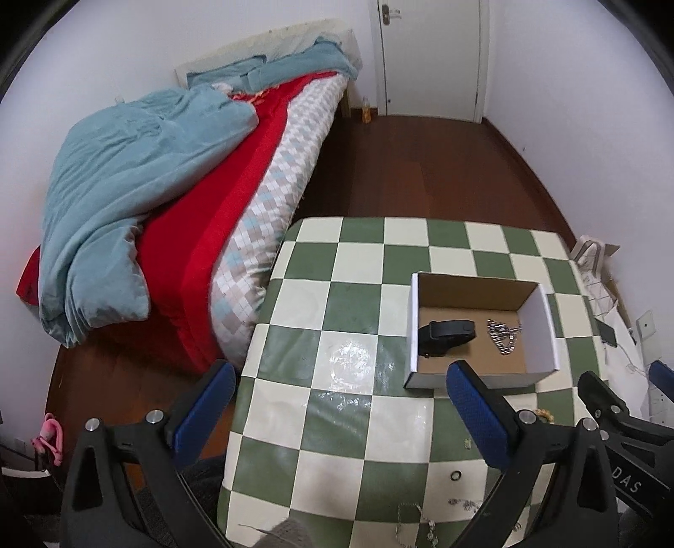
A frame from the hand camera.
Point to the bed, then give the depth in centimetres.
177,177, 46.6 centimetres
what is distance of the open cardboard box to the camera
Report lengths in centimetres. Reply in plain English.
Roughly 24.0 centimetres.
